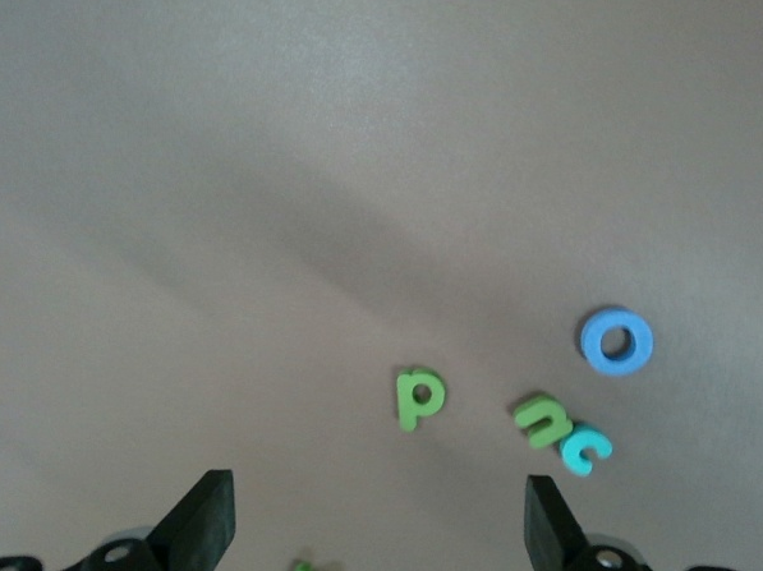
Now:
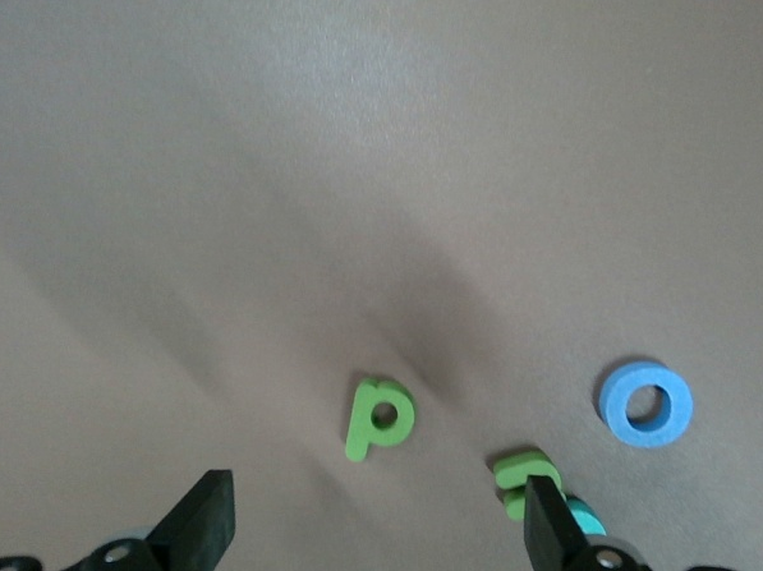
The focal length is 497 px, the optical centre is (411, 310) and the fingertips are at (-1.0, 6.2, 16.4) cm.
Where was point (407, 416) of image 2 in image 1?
[439, 391]
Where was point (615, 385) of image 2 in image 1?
[588, 332]
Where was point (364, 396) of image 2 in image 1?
[404, 383]
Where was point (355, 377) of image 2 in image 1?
[395, 370]
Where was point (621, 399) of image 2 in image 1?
[596, 341]
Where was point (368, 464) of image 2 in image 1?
[419, 431]
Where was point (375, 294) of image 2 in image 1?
[394, 296]
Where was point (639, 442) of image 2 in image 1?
[617, 371]
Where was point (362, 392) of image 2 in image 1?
[401, 381]
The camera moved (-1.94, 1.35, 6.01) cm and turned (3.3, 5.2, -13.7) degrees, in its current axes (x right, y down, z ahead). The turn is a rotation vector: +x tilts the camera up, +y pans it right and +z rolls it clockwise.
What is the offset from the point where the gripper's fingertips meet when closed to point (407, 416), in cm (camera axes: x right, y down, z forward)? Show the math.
In image 1: (439, 391)
Lens distortion: small
Corrected for the turn = (439, 391) rotated by (-3.3, -5.2, 13.7) degrees = (371, 420)
Parallax in x = 371 - 407 = -36 px
Pixels from centre = 371 - 411 = -40 px
Depth = (focal length * move right - pixels from centre * move ahead) / parallax = (497 * (-1.94) - (-40) * 6.01) / (-36) = (-964.18 - (-240.4)) / (-36) = -723.78 / (-36) = 20.1 cm
Right of the camera = (x - centre x) * depth / focal length = (407 - 411) * 20.1 / 497 = -0.2 cm
Down from the camera = (y - centre y) * depth / focal length = (416 - 310) * 20.1 / 497 = 4.3 cm
From the fingertips = (right, down, depth) - fingertips = (-0.2, 4.3, 20.1) - (-1.0, 6.2, 16.4) = (0.8, -1.9, 3.7) cm
Is that point where the fingertips would close? no
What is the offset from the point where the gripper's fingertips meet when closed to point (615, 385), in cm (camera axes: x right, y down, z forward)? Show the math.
In image 1: (588, 332)
Lens distortion: small
Corrected for the turn = (588, 332) rotated by (-3.3, -5.2, 13.7) degrees = (527, 395)
Parallax in x = 527 - 615 = -88 px
Pixels from centre = 527 - 411 = 116 px
Depth = (focal length * move right - pixels from centre * move ahead) / parallax = (497 * (-1.94) - 116 * 6.01) / (-88) = (-964.18 - 697.16) / (-88) = -1661.34 / (-88) = 18.9 cm
Right of the camera = (x - centre x) * depth / focal length = (615 - 411) * 18.9 / 497 = 7.8 cm
Down from the camera = (y - centre y) * depth / focal length = (385 - 310) * 18.9 / 497 = 2.9 cm
From the fingertips = (right, down, depth) - fingertips = (7.8, 2.9, 18.9) - (-1.0, 6.2, 16.4) = (8.8, -3.3, 2.5) cm
Is that point where the fingertips would close? no
